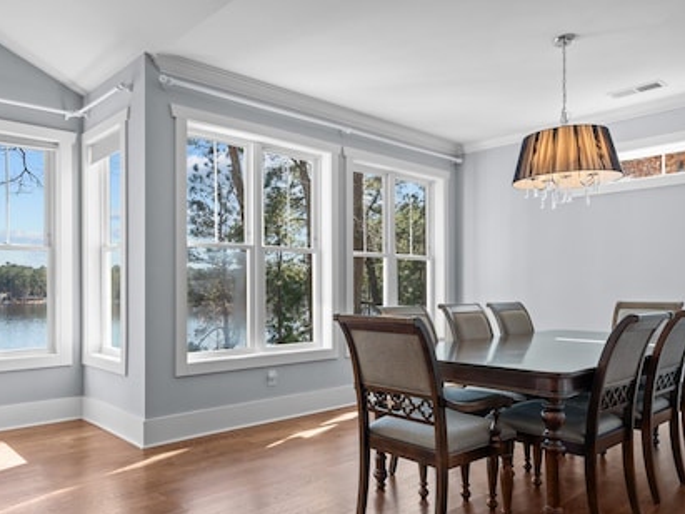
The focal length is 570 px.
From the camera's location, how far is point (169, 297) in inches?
150

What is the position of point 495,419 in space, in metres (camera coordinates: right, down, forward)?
(0.65, 0.69, 2.42)

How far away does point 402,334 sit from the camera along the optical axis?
2215 mm

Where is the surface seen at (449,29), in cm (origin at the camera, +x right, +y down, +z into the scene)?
(64, -138, 361)

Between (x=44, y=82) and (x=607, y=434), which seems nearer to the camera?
(x=607, y=434)

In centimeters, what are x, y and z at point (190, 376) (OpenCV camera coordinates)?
(-107, 84, 388)

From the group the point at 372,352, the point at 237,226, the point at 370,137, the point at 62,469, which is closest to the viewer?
the point at 372,352

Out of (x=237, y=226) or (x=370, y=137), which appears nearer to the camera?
(x=237, y=226)

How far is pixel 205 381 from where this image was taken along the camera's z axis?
3.97 m

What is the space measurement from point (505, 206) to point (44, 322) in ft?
14.7

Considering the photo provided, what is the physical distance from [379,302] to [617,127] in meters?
2.62

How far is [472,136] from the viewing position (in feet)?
19.7

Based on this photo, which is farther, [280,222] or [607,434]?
[280,222]

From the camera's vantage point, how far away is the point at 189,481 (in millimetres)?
2973

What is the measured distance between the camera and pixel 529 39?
376cm

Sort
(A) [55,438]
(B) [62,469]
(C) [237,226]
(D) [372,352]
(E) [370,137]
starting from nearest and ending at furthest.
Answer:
(D) [372,352] → (B) [62,469] → (A) [55,438] → (C) [237,226] → (E) [370,137]

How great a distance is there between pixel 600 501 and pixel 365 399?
137 centimetres

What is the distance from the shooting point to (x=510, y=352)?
299 cm

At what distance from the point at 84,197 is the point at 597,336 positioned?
3949mm

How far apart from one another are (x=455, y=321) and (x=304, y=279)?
5.00 feet

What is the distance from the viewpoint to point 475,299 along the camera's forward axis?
6196 millimetres

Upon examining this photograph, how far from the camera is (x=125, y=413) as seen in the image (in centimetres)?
379

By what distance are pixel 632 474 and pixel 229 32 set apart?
3.23m
